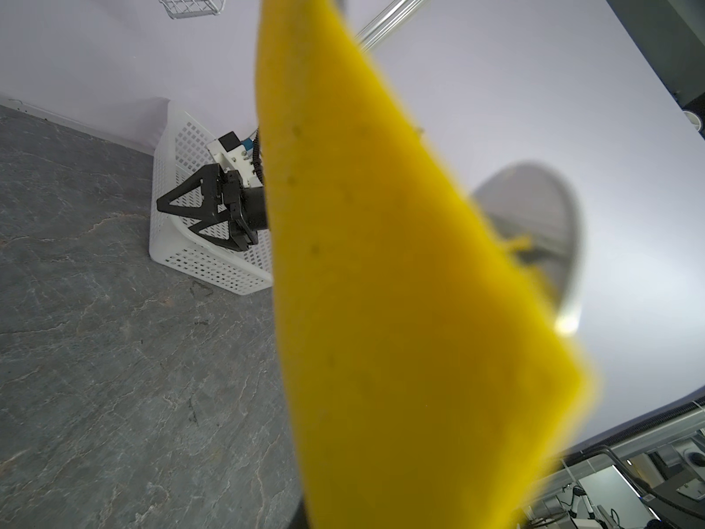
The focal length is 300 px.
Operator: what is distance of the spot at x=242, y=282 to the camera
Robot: 0.550m
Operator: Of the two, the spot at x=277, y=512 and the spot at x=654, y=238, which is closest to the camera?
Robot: the spot at x=277, y=512
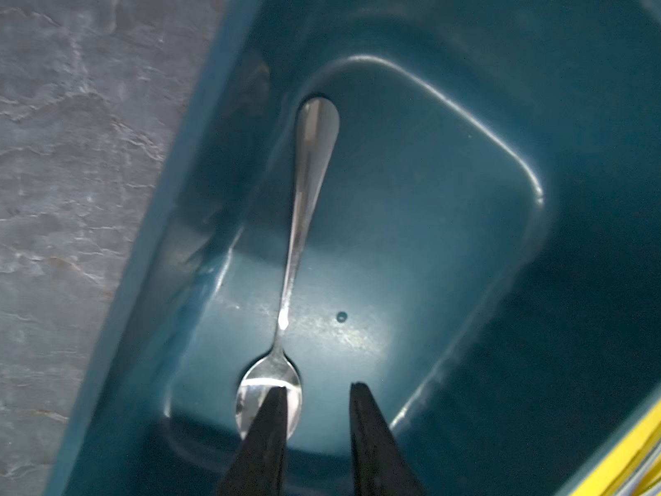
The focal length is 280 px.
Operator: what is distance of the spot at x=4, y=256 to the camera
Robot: 0.118m
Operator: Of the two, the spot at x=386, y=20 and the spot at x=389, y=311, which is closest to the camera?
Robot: the spot at x=386, y=20
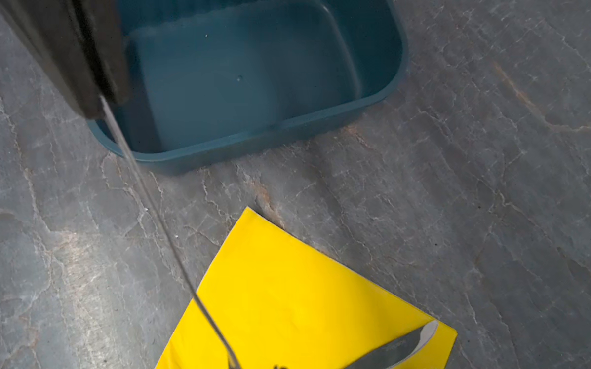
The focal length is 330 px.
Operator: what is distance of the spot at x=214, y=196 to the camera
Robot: 0.280m
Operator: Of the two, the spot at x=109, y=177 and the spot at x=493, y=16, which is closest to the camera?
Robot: the spot at x=109, y=177
